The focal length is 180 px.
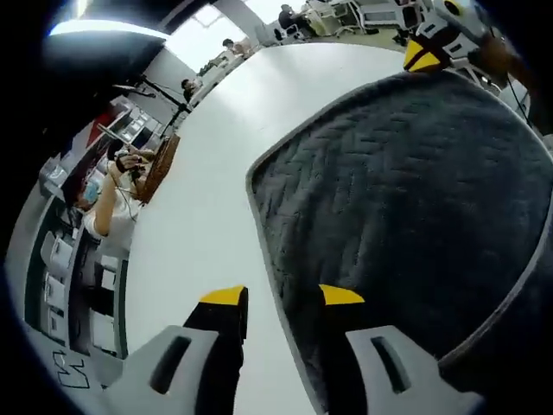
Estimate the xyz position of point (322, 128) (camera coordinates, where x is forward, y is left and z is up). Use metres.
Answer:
(0.198, -0.051, 0.094)

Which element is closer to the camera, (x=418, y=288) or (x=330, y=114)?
(x=418, y=288)

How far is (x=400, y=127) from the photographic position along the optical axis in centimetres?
13.5

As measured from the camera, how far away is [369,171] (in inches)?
5.58

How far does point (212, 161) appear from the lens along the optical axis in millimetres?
369

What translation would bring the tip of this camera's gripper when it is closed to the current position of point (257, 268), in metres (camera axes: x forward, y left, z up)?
(0.053, 0.020, -0.011)

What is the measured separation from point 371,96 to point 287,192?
157mm

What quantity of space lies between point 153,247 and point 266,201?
45.4 centimetres

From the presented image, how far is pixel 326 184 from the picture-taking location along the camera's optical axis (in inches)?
6.48

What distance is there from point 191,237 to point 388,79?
386 millimetres

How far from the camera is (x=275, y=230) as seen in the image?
7.11 inches

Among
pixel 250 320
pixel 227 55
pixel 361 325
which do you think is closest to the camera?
pixel 361 325

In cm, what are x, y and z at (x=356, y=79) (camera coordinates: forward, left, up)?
(20.2, -11.3, 18.8)

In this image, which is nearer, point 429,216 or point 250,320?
point 429,216

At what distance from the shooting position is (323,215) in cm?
15.4

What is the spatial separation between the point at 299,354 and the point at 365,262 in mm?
92

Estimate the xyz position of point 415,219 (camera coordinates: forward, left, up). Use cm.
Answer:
(10.4, -9.7, -0.8)

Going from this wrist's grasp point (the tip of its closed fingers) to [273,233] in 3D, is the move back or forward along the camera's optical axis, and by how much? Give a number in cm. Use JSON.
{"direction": "forward", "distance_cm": 5.6}

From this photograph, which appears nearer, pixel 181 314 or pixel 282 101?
pixel 181 314

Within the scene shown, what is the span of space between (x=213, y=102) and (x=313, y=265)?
911mm

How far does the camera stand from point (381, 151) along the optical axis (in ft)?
0.462

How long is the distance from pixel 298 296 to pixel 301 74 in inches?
15.59

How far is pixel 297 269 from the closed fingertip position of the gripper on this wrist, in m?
0.029

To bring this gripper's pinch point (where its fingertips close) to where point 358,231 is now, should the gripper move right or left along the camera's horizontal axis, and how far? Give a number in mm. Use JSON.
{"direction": "right", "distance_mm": 63}

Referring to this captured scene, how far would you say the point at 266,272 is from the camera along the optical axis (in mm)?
168

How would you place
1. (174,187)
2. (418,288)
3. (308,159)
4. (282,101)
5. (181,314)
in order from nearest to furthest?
(418,288) → (308,159) → (181,314) → (282,101) → (174,187)

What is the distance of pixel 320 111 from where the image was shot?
0.659ft
